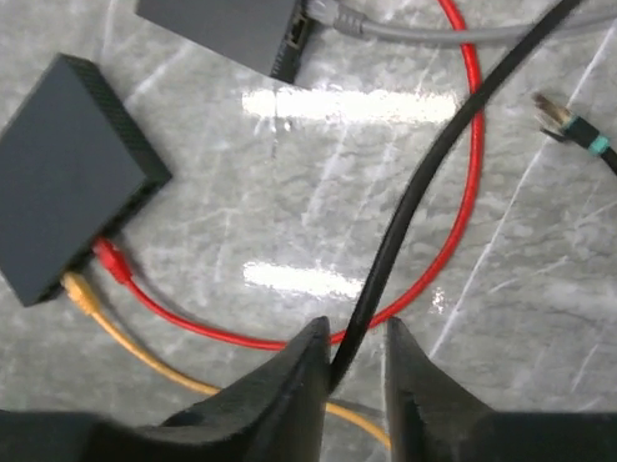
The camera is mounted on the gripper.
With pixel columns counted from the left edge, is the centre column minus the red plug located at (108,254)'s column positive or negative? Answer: Positive
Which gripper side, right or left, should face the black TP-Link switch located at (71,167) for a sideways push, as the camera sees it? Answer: Left
